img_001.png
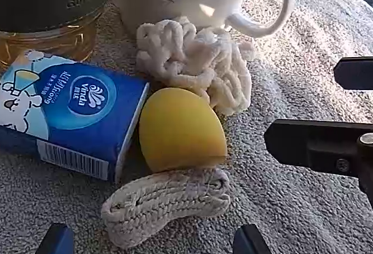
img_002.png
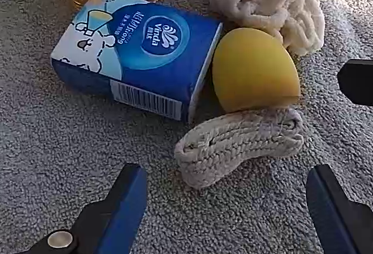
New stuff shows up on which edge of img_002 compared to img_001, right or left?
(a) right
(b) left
(b) left
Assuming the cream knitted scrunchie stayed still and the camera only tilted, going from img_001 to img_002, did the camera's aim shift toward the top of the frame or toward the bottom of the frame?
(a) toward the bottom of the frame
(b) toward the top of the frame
(a) toward the bottom of the frame
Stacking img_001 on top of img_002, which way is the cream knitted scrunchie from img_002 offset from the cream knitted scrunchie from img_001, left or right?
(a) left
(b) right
(b) right
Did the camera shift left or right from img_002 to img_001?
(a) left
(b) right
(b) right
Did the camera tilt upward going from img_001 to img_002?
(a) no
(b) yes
(a) no
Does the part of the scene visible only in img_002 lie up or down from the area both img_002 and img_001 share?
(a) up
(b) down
(b) down
